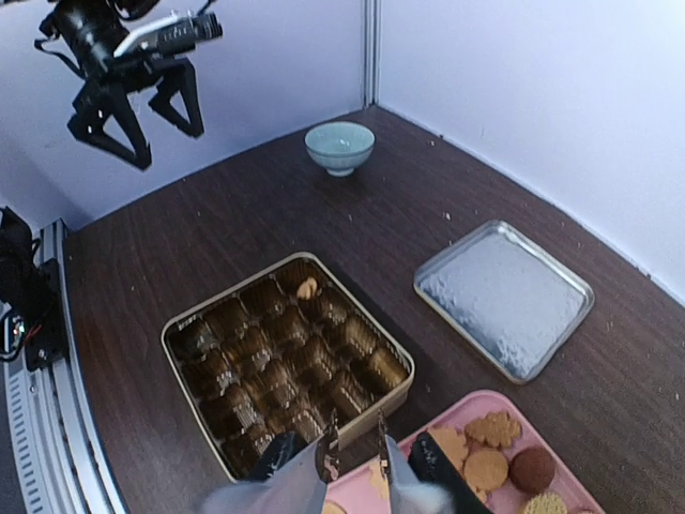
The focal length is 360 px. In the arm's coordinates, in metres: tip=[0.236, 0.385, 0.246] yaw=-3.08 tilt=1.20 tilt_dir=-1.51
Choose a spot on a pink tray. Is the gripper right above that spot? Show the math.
Pink tray: at (353, 492)
Where the gripper would land: (354, 513)
Offset right in the picture ≈ -0.001 m
Offset up in the picture ≈ 0.019 m
Picture right, in the arm's axes = (cos(yaw), sin(yaw)) = (cos(-3.08), sin(-3.08)) = (-0.998, -0.062)
Picture up, in the arm's axes = (-sin(yaw), cos(yaw)) = (0.062, -0.998)
Move = offset right × picture right + offset up × picture up = -0.001 × (-0.998, -0.062) + 0.019 × (0.062, -0.998) = (0.002, -0.019) m
Target = tip + move = (0.236, 0.385) + (0.002, -0.019) = (0.238, 0.366) m
Distance to move = √(0.002² + (-0.019)²) = 0.019 m
Lined up (within 0.02 m)? 0.019 < 0.02, so yes
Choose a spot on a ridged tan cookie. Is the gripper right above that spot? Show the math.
Ridged tan cookie: at (496, 431)
Where the gripper would land: (354, 513)
Offset right in the picture ≈ 0.132 m
Offset up in the picture ≈ 0.065 m
Picture right, in the arm's axes = (cos(yaw), sin(yaw)) = (cos(-3.08), sin(-3.08)) = (-0.998, -0.062)
Picture up, in the arm's axes = (-sin(yaw), cos(yaw)) = (0.062, -0.998)
Move = offset right × picture right + offset up × picture up = 0.132 × (-0.998, -0.062) + 0.065 × (0.062, -0.998) = (-0.128, -0.073) m
Target = tip + move = (0.236, 0.385) + (-0.128, -0.073) = (0.108, 0.312) m
Distance to move = √((-0.128)² + (-0.073)²) = 0.147 m
Lined up (within 0.02 m)? 0.147 ≥ 0.02, so no
